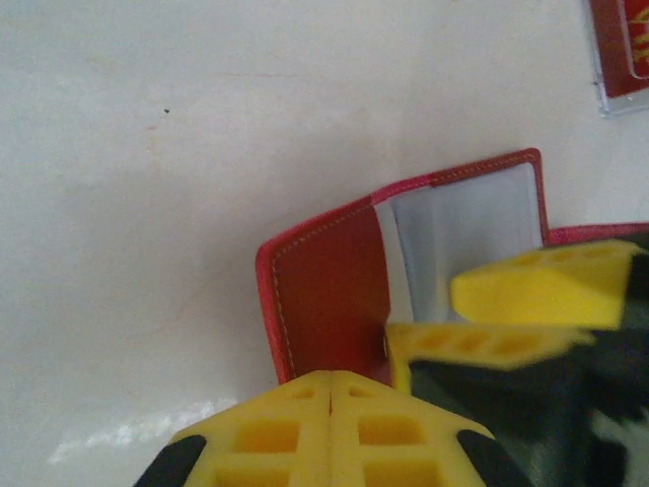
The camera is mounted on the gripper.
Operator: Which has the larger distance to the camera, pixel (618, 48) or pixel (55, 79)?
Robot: pixel (618, 48)
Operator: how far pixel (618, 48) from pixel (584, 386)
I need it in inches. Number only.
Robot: 7.3
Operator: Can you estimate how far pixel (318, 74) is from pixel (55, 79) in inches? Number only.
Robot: 3.0
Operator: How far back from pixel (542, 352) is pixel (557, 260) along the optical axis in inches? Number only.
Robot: 2.2
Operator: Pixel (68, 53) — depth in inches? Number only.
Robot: 4.2
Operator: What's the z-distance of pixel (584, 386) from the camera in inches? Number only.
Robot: 2.9
